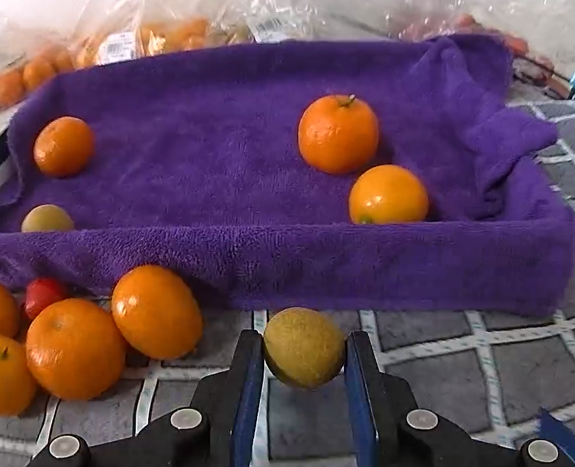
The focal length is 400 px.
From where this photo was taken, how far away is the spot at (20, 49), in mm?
348
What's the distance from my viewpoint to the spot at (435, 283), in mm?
141
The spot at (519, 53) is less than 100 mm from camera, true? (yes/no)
no
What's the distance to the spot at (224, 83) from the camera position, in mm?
290
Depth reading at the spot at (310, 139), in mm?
198
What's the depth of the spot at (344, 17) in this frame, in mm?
304
